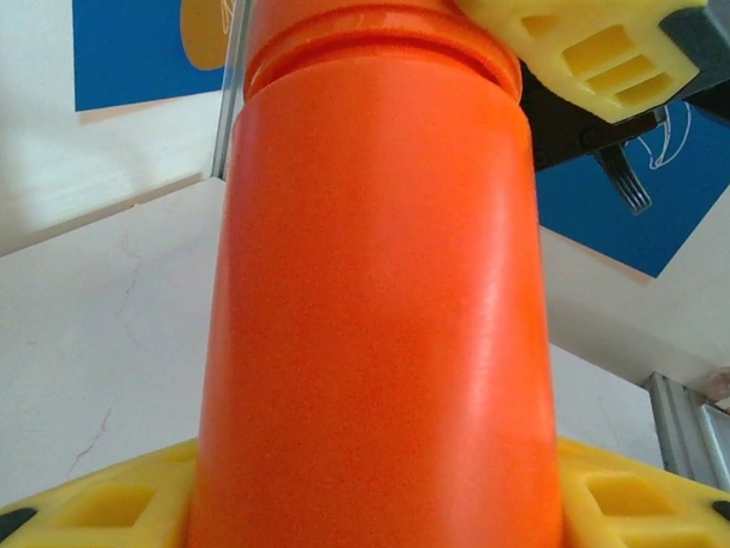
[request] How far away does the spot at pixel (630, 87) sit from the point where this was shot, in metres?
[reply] Roughly 0.089 metres.
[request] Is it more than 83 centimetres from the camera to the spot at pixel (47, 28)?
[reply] no
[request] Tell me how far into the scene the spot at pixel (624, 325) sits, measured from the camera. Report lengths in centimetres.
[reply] About 66.9 centimetres.
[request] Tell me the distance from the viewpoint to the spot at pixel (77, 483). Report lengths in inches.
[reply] 2.7 inches.
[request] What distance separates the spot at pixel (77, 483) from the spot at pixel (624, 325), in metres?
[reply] Just about 0.729 metres.
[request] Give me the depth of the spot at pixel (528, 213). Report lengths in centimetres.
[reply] Depth: 7.2 centimetres.
